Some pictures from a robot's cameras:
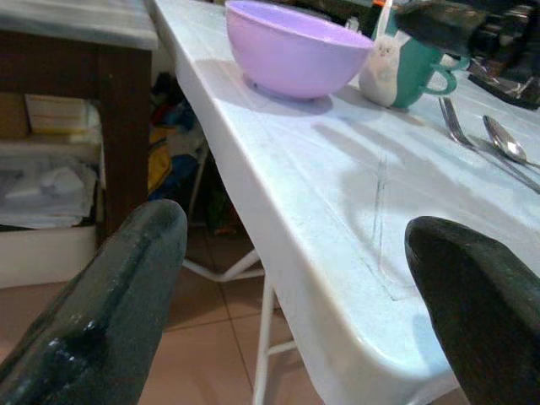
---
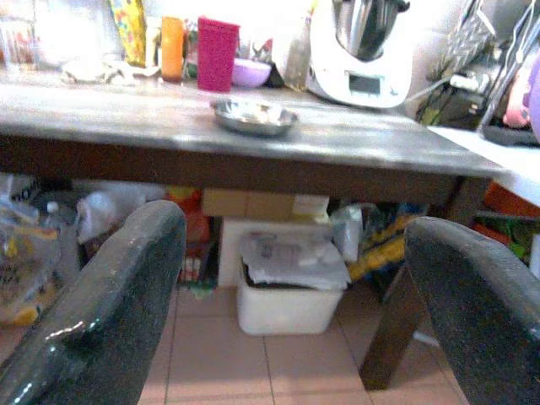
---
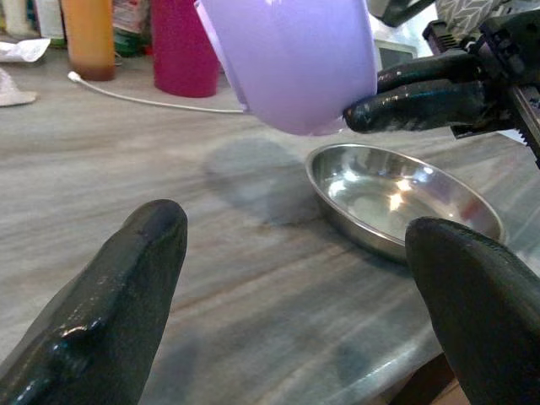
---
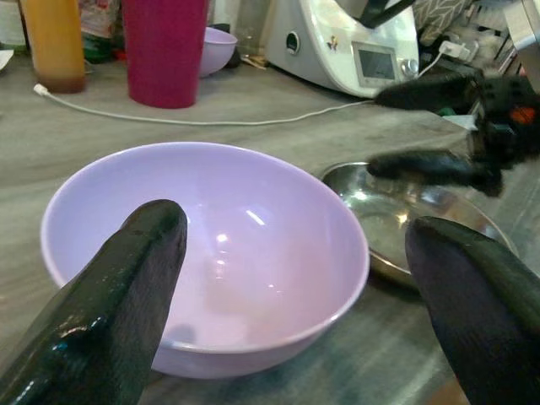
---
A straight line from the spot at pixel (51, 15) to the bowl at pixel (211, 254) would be 31.2 cm long.
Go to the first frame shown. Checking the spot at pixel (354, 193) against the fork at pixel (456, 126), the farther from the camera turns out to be the fork at pixel (456, 126).
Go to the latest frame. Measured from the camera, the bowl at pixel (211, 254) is 21.5 cm away.
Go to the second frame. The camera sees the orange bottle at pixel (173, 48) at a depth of 80.3 cm.
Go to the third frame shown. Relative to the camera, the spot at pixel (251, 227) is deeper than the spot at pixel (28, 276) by 6.9 cm.
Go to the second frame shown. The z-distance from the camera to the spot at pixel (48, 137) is 45.5 cm.
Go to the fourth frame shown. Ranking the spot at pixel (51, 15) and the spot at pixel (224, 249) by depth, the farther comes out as the spot at pixel (51, 15).
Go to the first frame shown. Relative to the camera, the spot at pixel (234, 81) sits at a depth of 32.8 cm.
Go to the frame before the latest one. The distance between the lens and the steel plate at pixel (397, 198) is 30.4 cm.
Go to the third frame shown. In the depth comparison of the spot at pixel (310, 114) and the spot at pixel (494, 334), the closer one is the spot at pixel (494, 334).
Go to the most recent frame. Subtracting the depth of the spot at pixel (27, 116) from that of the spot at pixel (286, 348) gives -20.6 cm.
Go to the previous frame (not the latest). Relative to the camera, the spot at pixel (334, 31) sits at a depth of 14.5 cm.
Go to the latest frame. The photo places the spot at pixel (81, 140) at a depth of 30.9 cm.
